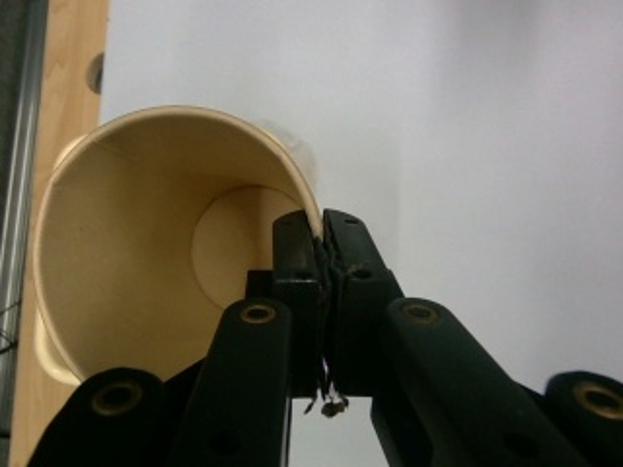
The z-distance from the camera to the cup at (143,253) is 16.6 centimeters.
The z-distance from the camera to the point at (224,298) is 19.3 centimeters.
The z-distance from the camera to the point at (82,216) is 13.3 centimeters.
The z-distance from the camera to the point at (458,111) is 36.7 centimeters.
The z-distance from the camera to the point at (384,96) is 37.9 centimeters.
The z-distance from the camera to the point at (67,302) is 12.0 centimeters.
From the cup at (143,253) to the point at (224,298) it is 4.5 centimeters.
